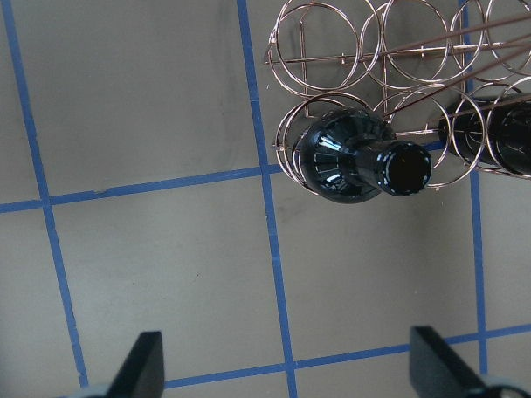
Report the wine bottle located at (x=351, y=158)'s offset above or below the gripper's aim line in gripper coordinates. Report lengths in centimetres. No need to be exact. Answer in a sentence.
For the arm to point straight at the wine bottle located at (x=351, y=158), its up/down shift in the tool frame is 7 centimetres up.
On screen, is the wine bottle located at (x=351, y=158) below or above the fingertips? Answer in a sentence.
In the photo, the wine bottle located at (x=351, y=158) is above the fingertips.
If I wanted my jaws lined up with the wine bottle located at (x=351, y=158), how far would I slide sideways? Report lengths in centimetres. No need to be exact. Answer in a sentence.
Seen from the wrist camera, the wine bottle located at (x=351, y=158) is offset from the fingertips by 5 centimetres to the right.
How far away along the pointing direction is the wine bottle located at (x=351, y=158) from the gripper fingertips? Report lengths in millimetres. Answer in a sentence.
Only counting the approach direction, the wine bottle located at (x=351, y=158) is forward of the fingertip plane by 104 millimetres.
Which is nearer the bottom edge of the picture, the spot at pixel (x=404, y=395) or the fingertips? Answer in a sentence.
The spot at pixel (x=404, y=395) is closer to the bottom edge than the fingertips.
